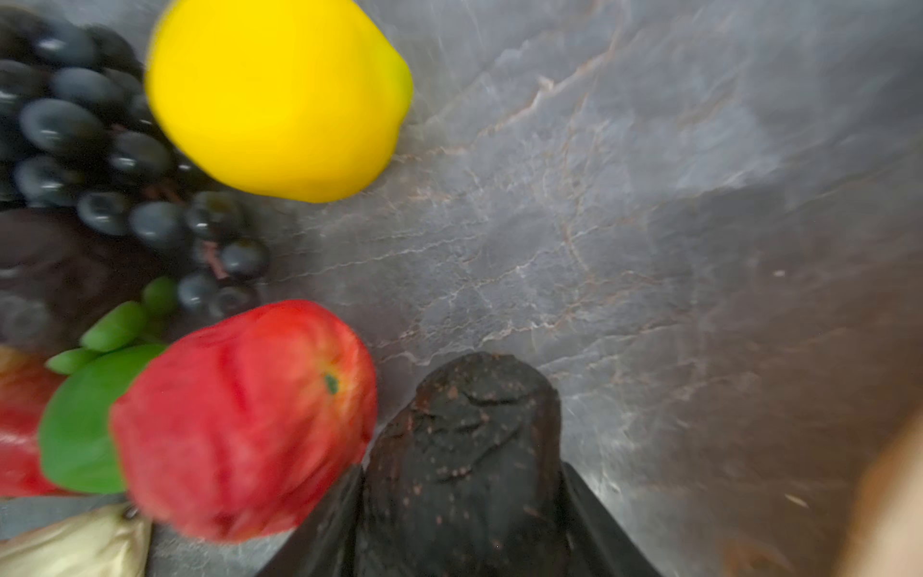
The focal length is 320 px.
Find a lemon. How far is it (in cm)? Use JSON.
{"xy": [280, 82], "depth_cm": 9.4}
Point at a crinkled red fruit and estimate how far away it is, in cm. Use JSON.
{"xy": [242, 421], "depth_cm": 8.1}
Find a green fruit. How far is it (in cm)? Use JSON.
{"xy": [117, 329], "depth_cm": 13.2}
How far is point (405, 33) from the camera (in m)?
0.143
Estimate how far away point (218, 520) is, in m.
0.081
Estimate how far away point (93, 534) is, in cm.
13.2
